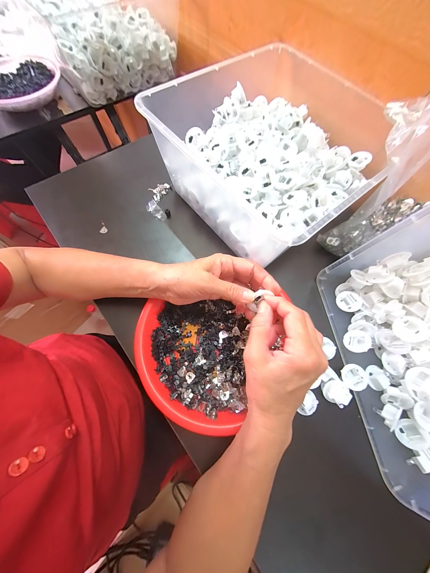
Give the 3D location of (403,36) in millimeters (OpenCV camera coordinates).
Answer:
(237, -314, 242)

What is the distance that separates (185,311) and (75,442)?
0.197 meters

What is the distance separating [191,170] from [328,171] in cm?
23.2

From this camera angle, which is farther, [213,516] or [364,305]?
[364,305]

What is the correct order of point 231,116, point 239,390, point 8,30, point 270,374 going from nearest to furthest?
point 270,374 < point 239,390 < point 231,116 < point 8,30

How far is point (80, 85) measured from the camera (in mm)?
433

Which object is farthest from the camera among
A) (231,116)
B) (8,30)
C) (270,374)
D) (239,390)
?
(8,30)

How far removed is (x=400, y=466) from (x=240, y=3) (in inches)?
31.07

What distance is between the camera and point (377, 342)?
11.35 inches

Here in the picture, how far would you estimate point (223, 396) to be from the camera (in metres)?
0.257

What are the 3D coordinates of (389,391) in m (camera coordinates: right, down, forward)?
(0.234, 0.142, 0.259)

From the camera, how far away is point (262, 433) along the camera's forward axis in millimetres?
182

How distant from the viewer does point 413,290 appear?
10.31 inches

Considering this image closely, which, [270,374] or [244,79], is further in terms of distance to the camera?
[244,79]

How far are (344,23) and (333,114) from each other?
0.101 metres

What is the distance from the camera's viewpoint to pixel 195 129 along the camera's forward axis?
1.081ft

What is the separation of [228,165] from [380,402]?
1.383ft

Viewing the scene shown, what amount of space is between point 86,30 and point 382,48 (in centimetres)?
52.4

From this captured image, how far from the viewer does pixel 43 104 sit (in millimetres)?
432

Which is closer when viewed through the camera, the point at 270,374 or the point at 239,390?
the point at 270,374

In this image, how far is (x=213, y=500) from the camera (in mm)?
189

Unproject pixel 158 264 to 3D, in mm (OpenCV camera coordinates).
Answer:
(-73, -28, 250)

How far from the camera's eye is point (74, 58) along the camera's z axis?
393 millimetres
